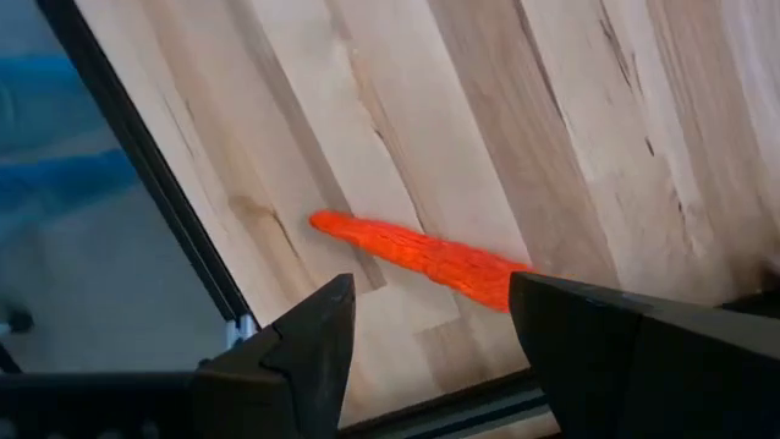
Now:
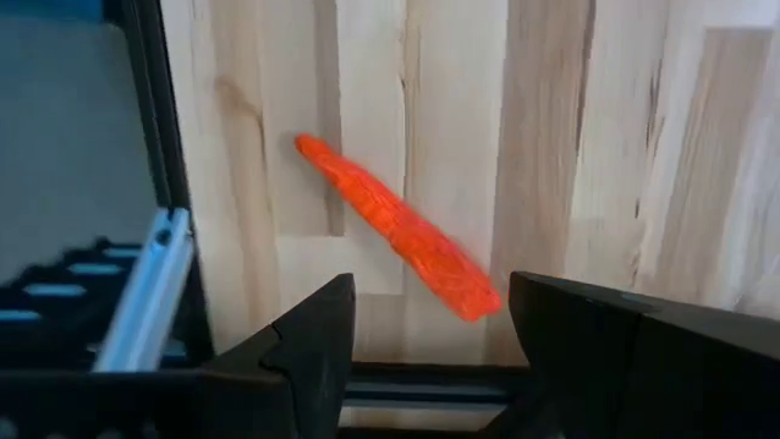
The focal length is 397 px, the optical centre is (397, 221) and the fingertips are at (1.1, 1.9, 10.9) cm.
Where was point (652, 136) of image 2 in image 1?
[629, 72]
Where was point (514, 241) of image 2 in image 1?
[542, 226]
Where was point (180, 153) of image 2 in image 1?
[225, 269]
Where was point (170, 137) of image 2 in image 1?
[212, 259]
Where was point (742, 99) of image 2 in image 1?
out of view
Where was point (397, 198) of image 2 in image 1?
[417, 234]
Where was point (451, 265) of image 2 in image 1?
[491, 274]
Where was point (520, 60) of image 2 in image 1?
[470, 67]
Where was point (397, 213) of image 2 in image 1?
[422, 246]
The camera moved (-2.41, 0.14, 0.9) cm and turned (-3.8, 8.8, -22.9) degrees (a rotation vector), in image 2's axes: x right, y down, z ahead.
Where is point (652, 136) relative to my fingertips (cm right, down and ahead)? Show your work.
In image 1: (629, 72)
Lens distortion: small
Without the rotation = (629, 72) rotated by (3.8, -8.8, 22.9) degrees = (599, 141)
Disparity in x = 599 - 652 = -53 px
Pixels from centre = 599 - 397 = 202 px
Depth = (focal length * move right - pixels from centre * move ahead) / disparity = (397 * (-2.41) - 202 * 0.9) / (-53) = (-956.77 - 181.8) / (-53) = -1138.57 / (-53) = 21.5 cm
Right of the camera = (x - centre x) * depth / focal length = (652 - 397) * 21.5 / 397 = 13.8 cm
Down from the camera = (y - centre y) * depth / focal length = (136 - 221) * 21.5 / 397 = -4.6 cm
From the fingertips = (right, down, depth) - fingertips = (13.8, -4.6, 21.5) - (1.1, 1.9, 10.9) = (12.7, -6.5, 10.6) cm
Would the fingertips close on that exact spot? no
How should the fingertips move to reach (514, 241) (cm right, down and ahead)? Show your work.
In image 1: (542, 226)
Lens distortion: small
Without the rotation = (542, 226) rotated by (3.8, -8.8, 22.9) degrees = (470, 243)
Disparity in x = 470 - 514 = -44 px
Pixels from centre = 470 - 397 = 73 px
Depth = (focal length * move right - pixels from centre * move ahead) / disparity = (397 * (-2.41) - 73 * 0.9) / (-44) = (-956.77 - 65.7) / (-44) = -1022.47 / (-44) = 23.2 cm
Right of the camera = (x - centre x) * depth / focal length = (514 - 397) * 23.2 / 397 = 6.8 cm
Down from the camera = (y - centre y) * depth / focal length = (241 - 221) * 23.2 / 397 = 1.2 cm
From the fingertips = (right, down, depth) - fingertips = (6.8, 1.2, 23.2) - (1.1, 1.9, 10.9) = (5.7, -0.7, 12.3) cm
Would the fingertips close on that exact spot? no
